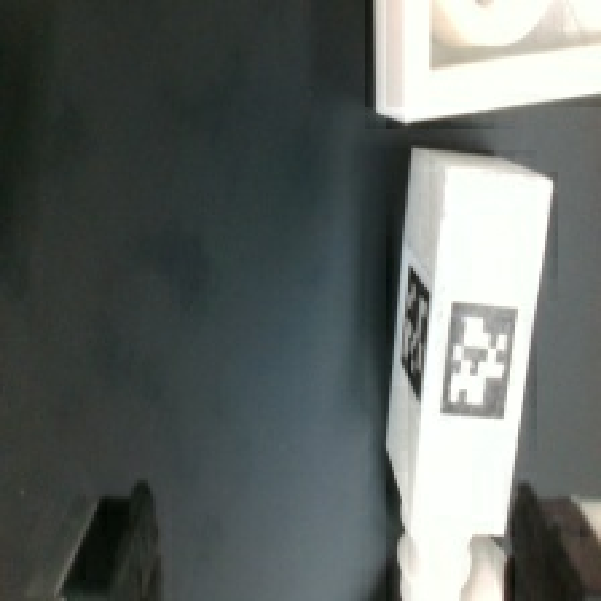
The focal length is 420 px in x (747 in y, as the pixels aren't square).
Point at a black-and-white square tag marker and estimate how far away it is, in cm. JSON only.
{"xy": [481, 336], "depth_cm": 12.4}
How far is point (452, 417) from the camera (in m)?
0.13
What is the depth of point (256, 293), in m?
0.15
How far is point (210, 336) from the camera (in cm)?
14.8
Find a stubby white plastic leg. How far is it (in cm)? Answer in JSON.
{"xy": [473, 226], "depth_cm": 11.8}
